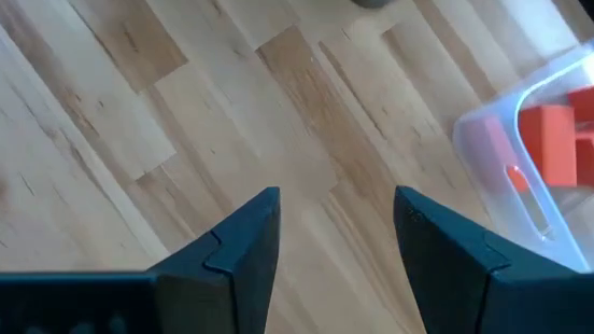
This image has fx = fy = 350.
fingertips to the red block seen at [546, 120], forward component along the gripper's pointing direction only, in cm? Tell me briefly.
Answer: Roughly 16.0 centimeters.
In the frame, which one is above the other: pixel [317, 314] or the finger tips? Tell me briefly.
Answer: In the frame, the finger tips are above pixel [317, 314].
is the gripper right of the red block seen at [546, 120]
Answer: No
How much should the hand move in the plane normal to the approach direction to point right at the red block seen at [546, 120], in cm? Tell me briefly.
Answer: Shift 17.3 centimeters to the right and 2.3 centimeters down.
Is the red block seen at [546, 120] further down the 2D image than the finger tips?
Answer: No.
